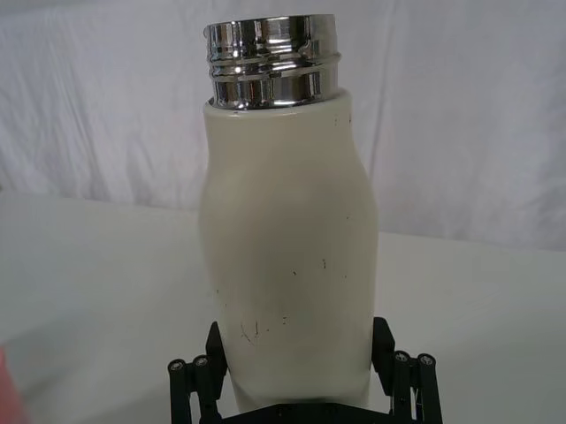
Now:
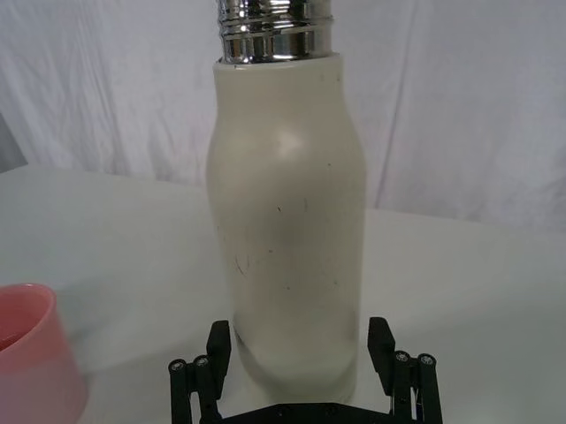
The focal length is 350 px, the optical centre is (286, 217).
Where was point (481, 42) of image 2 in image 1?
[460, 61]
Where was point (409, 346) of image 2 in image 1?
hidden
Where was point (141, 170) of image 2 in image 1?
[121, 193]
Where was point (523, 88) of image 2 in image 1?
[505, 106]
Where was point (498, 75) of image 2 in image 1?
[479, 93]
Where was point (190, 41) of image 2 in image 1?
[167, 63]
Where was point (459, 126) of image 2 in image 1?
[442, 144]
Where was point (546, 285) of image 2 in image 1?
[539, 309]
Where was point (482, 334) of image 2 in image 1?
[477, 368]
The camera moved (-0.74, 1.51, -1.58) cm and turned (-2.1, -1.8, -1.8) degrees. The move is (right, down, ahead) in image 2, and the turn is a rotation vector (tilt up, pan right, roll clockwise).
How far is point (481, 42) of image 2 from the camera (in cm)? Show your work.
Same point in image 1: (460, 61)
Lens distortion: small
With the camera's turn undone = (460, 61) rotated by (2.1, 1.8, 1.8) degrees = (482, 49)
Shift in y = 49 - 42 = 7 px, too small to triangulate
Estimated depth ≈ 38.2 cm
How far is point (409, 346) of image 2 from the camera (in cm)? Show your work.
Same point in image 1: hidden, so can't triangulate
Estimated depth ≈ 26.0 cm
